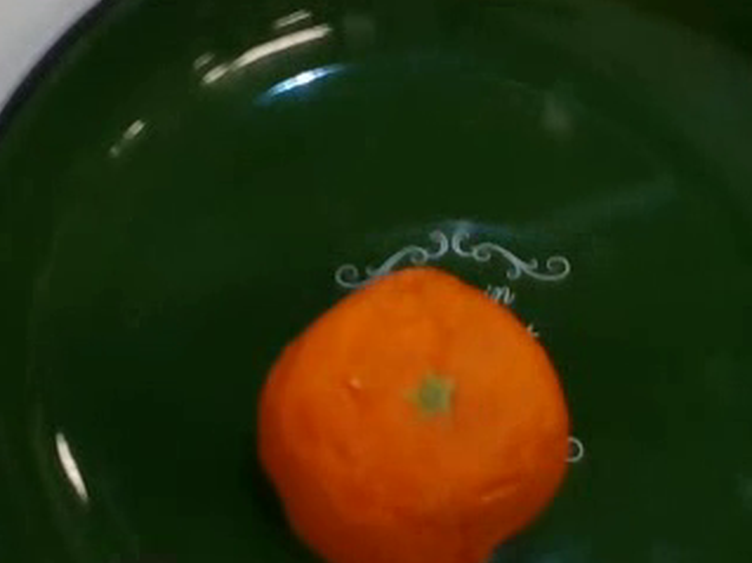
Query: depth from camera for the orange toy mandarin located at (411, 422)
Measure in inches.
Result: 11 in
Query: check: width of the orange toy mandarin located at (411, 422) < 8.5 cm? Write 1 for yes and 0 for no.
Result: 1
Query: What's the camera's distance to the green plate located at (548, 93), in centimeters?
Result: 35 cm
